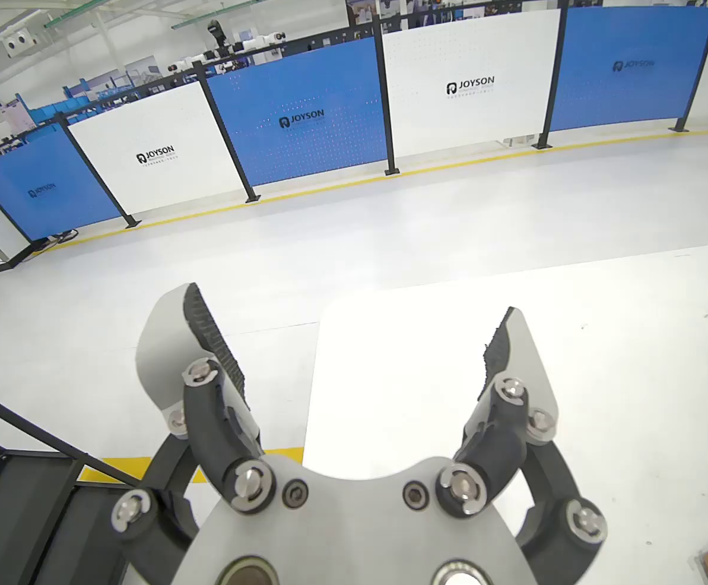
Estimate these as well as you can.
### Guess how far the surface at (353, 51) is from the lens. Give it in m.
About 2.12 m

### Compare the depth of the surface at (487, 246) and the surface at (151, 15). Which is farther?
The surface at (151, 15)

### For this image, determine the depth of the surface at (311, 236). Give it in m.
About 2.16 m

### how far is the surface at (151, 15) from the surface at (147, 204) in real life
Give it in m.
About 3.14 m

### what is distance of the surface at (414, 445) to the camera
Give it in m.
About 0.31 m

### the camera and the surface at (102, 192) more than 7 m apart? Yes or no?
No

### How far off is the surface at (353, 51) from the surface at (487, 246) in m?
About 1.81 m

